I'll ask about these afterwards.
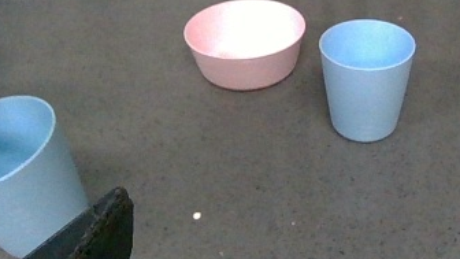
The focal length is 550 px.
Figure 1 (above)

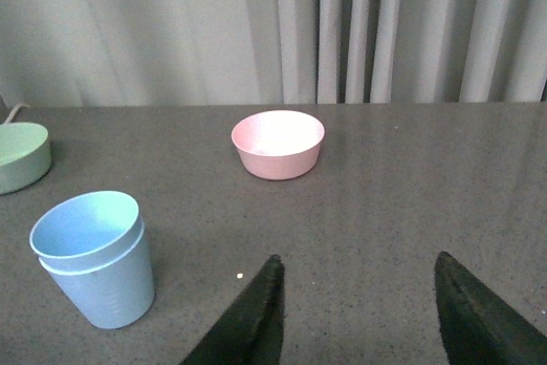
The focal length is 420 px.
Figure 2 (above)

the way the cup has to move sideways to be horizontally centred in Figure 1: left.
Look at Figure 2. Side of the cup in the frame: left.
